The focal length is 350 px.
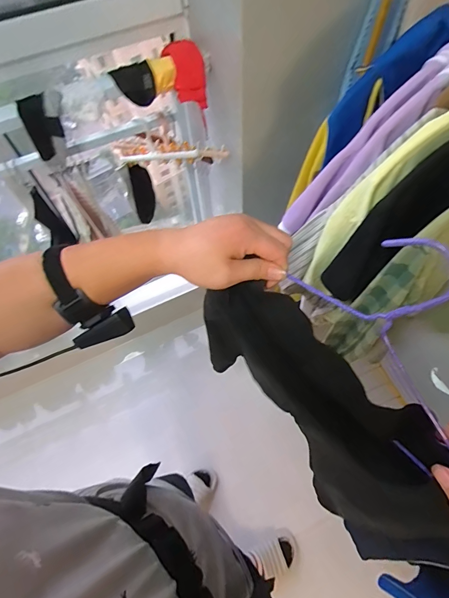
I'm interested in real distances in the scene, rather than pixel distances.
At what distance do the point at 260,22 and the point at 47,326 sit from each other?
711 mm

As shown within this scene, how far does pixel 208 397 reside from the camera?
8.229 ft

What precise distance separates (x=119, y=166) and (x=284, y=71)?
0.538 metres

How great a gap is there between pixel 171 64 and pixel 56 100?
27.3cm

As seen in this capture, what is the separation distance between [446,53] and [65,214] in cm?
97.4

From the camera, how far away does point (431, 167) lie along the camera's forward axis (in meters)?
0.473

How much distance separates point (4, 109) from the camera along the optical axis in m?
0.741

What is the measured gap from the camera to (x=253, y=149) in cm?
98.8

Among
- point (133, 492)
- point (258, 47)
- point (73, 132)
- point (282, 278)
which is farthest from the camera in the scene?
point (73, 132)

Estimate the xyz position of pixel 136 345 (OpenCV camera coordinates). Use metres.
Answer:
(-0.434, 0.225, 1.772)

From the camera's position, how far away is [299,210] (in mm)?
689

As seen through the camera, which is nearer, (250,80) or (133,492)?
(133,492)

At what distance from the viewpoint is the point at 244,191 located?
109.7 centimetres

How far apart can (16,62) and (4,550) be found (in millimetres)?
921

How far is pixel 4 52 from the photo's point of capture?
2.426 ft

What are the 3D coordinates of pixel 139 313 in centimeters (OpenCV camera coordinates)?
(-37.6, 5.9, 158.1)

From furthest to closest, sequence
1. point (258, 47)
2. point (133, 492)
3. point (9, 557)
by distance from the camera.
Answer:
point (258, 47) → point (133, 492) → point (9, 557)

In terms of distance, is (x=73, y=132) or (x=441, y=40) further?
(x=73, y=132)

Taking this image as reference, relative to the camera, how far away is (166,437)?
2.455 metres

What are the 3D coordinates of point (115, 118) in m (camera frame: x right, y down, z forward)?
(-0.263, -0.441, 0.845)

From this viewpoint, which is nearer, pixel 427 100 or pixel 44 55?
pixel 427 100

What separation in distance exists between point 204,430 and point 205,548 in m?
2.103

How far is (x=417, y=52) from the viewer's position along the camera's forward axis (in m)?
0.523
